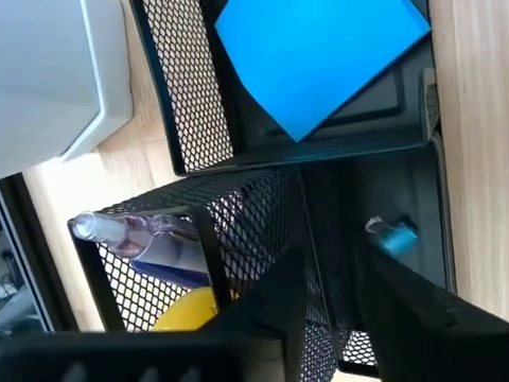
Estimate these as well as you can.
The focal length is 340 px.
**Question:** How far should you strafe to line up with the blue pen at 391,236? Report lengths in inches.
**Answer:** 1.4 in right or so.

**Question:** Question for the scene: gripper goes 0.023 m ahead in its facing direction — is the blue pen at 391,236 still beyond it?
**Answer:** yes

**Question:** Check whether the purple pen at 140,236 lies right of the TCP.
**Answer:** no

